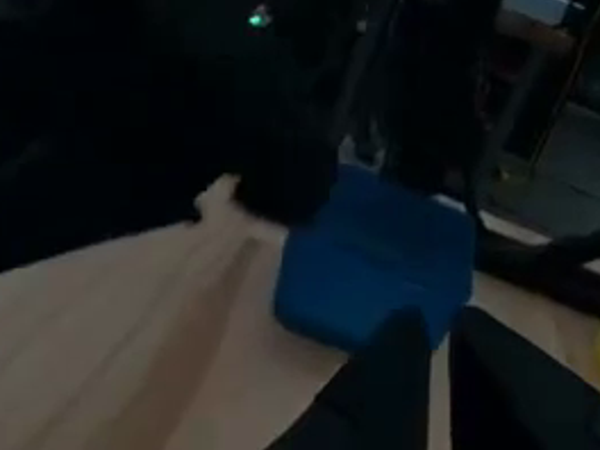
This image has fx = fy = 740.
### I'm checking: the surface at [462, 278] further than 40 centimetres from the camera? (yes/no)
yes

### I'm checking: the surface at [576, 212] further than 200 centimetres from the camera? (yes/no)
yes

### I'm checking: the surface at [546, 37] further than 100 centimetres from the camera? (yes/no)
yes

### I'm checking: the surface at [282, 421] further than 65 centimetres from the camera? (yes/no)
no

